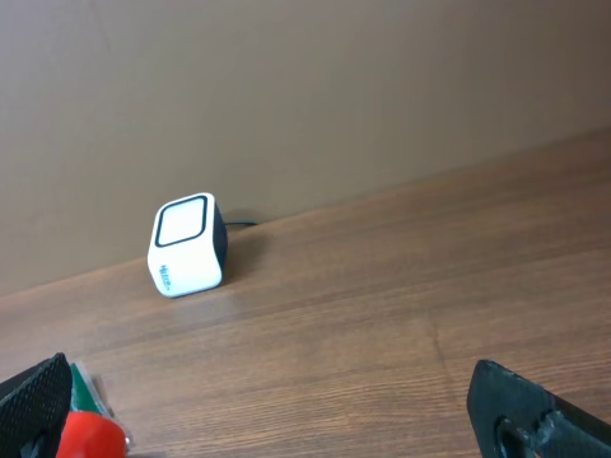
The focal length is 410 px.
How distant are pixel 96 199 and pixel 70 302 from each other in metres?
0.16

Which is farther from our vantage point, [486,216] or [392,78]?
[392,78]

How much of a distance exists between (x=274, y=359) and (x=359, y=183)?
0.33 meters

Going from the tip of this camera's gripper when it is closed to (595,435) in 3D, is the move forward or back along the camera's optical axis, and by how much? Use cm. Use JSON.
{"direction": "back", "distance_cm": 3.0}

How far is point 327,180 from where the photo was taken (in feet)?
2.02

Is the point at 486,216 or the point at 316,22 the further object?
the point at 316,22

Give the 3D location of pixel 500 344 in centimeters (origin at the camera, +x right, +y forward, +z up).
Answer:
(14.6, 32.2, -8.6)

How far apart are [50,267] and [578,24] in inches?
33.39

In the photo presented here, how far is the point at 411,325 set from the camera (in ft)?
1.20

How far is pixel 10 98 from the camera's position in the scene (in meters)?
0.54

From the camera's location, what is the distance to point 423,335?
0.35 meters

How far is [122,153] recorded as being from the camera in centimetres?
58.7

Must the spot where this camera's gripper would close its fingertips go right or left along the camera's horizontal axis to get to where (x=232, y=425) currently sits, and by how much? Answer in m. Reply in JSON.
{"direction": "left", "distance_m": 0.049}

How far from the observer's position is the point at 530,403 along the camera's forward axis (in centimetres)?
7.7

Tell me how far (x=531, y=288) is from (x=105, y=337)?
45.7 cm

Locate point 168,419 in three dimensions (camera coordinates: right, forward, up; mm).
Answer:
(-116, 341, -162)

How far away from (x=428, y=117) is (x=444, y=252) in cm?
22.4

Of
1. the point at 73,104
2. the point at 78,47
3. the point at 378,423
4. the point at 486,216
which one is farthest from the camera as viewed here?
the point at 73,104

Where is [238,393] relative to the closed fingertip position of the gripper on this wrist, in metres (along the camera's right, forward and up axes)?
(-0.049, 0.253, -0.106)

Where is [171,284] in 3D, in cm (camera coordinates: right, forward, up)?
(-16.9, 50.5, -6.9)

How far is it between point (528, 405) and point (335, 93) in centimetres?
52.9

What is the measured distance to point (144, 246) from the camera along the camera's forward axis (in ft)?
2.16

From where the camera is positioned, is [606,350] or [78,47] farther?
[78,47]

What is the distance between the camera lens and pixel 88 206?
62.3 centimetres

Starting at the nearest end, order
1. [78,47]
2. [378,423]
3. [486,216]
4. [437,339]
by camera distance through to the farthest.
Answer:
1. [378,423]
2. [437,339]
3. [486,216]
4. [78,47]

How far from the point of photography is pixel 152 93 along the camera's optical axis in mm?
549

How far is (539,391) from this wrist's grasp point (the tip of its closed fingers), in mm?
54
